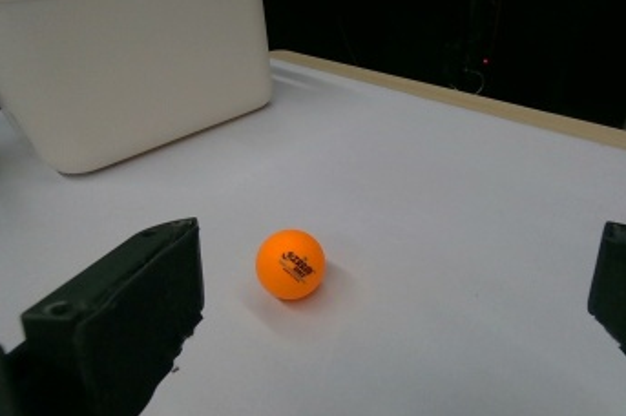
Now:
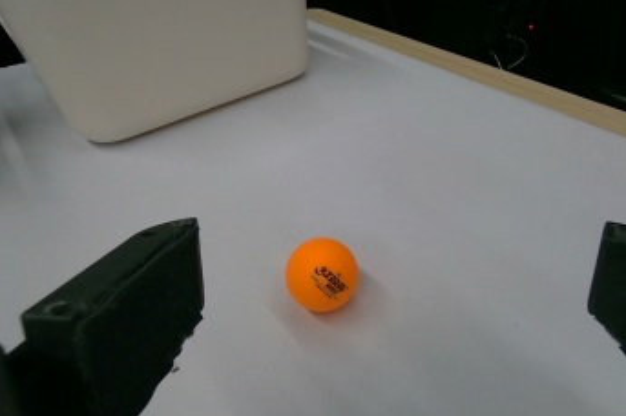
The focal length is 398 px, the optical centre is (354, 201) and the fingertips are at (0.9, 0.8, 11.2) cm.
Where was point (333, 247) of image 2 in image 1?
[300, 236]
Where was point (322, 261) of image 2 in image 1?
[289, 247]
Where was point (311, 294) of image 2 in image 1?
[279, 279]
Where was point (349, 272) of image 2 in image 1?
[316, 258]
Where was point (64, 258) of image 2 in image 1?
[38, 276]
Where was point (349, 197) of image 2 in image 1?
[317, 203]
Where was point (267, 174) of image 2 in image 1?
[237, 189]
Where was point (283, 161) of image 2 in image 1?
[252, 177]
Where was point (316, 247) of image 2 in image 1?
[284, 236]
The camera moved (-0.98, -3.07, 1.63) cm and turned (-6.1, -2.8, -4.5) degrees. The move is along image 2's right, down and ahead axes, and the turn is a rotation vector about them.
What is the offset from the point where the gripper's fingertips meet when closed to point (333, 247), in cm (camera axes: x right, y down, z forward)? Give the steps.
In image 1: (300, 236)
Lens distortion: small
Without the rotation = (300, 236) rotated by (6.1, 2.8, 4.5) degrees = (319, 190)
Shift in y = 190 - 247 = -57 px
Pixels from centre = 190 - 201 = -11 px
Depth = (focal length * move down - pixels from centre * move ahead) / shift = (398 * (-3.07) - (-11) * 1.63) / (-57) = (-1221.86 - (-17.93)) / (-57) = -1203.93 / (-57) = 21.1 cm
Right of the camera = (x - centre x) * depth / focal length = (333 - 354) * 21.1 / 398 = -1.1 cm
Down from the camera = (y - centre y) * depth / focal length = (247 - 201) * 21.1 / 398 = 2.4 cm
From the fingertips = (right, down, depth) - fingertips = (-1.1, 2.4, 21.1) - (0.9, 0.8, 11.2) = (-2.0, 1.6, 9.9) cm
Between the fingers? no
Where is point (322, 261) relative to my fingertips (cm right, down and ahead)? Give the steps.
In image 1: (289, 247)
Lens distortion: small
Without the rotation = (289, 247) rotated by (6.1, 2.8, 4.5) degrees = (307, 200)
Shift in y = 200 - 261 = -61 px
Pixels from centre = 200 - 201 = -1 px
Depth = (focal length * move down - pixels from centre * move ahead) / shift = (398 * (-3.07) - (-1) * 1.63) / (-61) = (-1221.86 - (-1.63)) / (-61) = -1220.23 / (-61) = 20.0 cm
Right of the camera = (x - centre x) * depth / focal length = (322 - 354) * 20.0 / 398 = -1.6 cm
Down from the camera = (y - centre y) * depth / focal length = (261 - 201) * 20.0 / 398 = 3.0 cm
From the fingertips = (right, down, depth) - fingertips = (-1.6, 3.0, 20.0) - (0.9, 0.8, 11.2) = (-2.5, 2.2, 8.8) cm
Between the fingers? no
